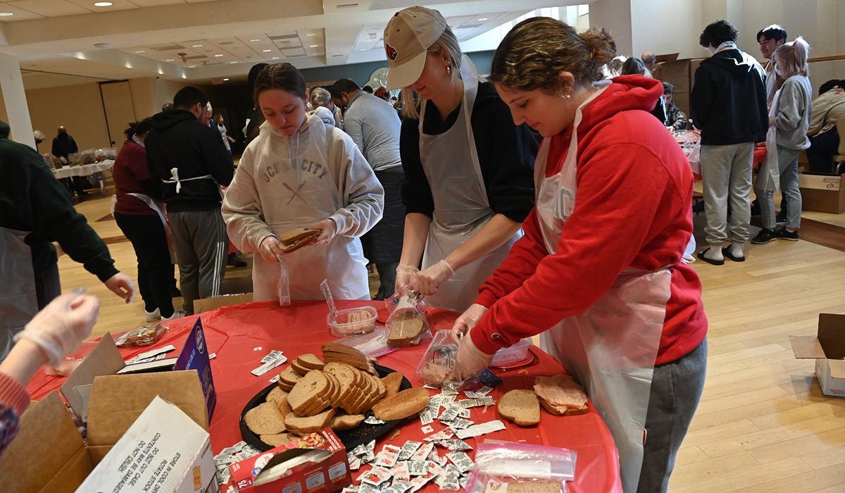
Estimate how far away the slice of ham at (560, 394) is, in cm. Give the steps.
Edge pixels: (535, 394), (586, 394)
True span ≈ 11.1 cm
Apparent span = 586 − 535 = 51 px
Focal length ≈ 560 px
Depth = focal length × true span ÷ apparent span = 560 × 11.1 ÷ 51 = 121.9 cm
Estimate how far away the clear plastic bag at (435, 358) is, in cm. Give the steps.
Edge pixels: (450, 330), (423, 381)
True span ≈ 14.3 cm
Apparent span = √((450 − 423)² + (381 − 330)²) = 58 px
Depth = focal length × true span ÷ apparent span = 560 × 14.3 ÷ 58 = 138.1 cm
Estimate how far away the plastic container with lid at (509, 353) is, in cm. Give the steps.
Edge pixels: (490, 365), (532, 344)
True span ≈ 12.0 cm
Apparent span = √((532 − 490)² + (365 − 344)²) = 47 px
Depth = focal length × true span ÷ apparent span = 560 × 12.0 ÷ 47 = 143.0 cm
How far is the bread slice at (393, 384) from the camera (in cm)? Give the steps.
Edge pixels: (392, 372), (392, 396)
True span ≈ 5.8 cm
Apparent span = 396 − 372 = 24 px
Depth = focal length × true span ÷ apparent span = 560 × 5.8 ÷ 24 = 135.3 cm
